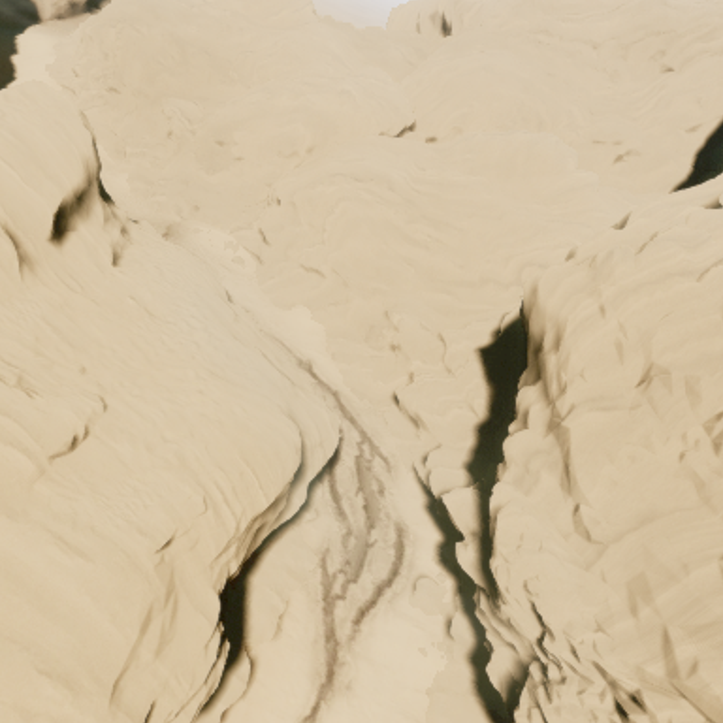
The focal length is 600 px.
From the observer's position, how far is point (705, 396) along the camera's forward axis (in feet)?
60.2

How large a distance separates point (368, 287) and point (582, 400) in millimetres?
19413

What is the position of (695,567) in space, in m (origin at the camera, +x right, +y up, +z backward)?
(8.92, -5.61, -17.70)

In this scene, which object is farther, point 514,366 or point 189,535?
point 514,366

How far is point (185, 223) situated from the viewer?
4434 centimetres

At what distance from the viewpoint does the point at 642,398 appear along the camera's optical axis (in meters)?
19.7

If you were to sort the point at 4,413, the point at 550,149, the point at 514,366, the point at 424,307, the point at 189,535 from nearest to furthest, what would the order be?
the point at 4,413
the point at 189,535
the point at 514,366
the point at 424,307
the point at 550,149

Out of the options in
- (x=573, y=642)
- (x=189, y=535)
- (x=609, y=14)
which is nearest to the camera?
(x=189, y=535)

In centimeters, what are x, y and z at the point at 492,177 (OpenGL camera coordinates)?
(830, 1208, -4108)

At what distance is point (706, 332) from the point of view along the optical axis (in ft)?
61.8

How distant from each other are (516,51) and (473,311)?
80.5ft

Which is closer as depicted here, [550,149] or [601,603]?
[601,603]

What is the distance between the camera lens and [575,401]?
2081 centimetres

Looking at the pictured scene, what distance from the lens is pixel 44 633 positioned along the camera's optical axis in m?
13.5

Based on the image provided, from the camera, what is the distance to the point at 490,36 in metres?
49.6

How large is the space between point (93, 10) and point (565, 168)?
6103 cm

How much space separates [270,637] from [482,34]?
1861 inches

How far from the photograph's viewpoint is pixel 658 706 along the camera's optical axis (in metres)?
17.1

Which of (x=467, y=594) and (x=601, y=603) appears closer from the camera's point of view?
(x=601, y=603)

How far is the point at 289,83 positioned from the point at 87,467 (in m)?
36.6

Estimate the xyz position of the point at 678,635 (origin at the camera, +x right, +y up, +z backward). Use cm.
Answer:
(841, -741, -1754)

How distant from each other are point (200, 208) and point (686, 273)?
34.7m

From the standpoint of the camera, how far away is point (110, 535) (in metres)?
15.2
